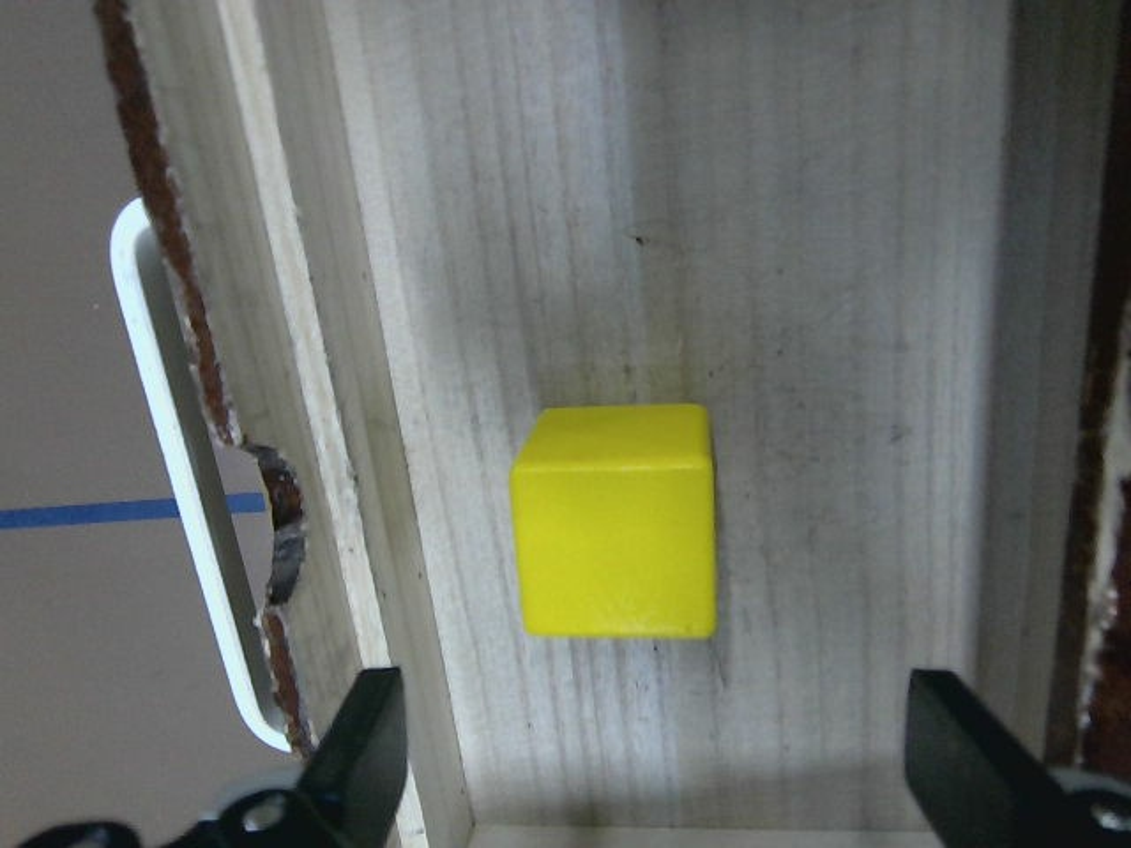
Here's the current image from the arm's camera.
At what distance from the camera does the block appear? About 19.4 cm.
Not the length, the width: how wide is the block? About 4.8 cm.
